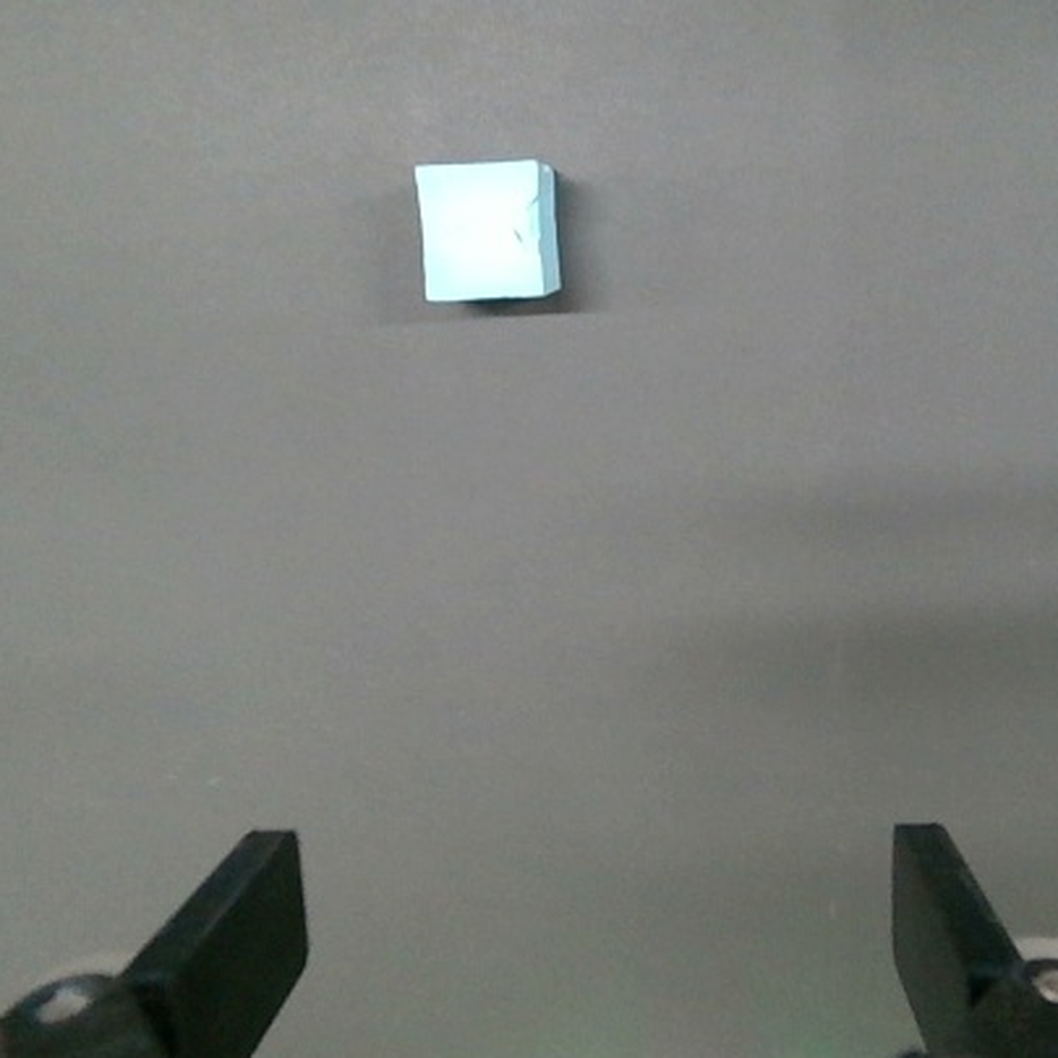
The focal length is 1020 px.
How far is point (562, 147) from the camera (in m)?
0.518
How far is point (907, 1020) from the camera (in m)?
0.636
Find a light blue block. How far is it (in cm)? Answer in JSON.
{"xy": [487, 212], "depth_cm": 47.3}
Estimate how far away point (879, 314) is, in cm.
53.2
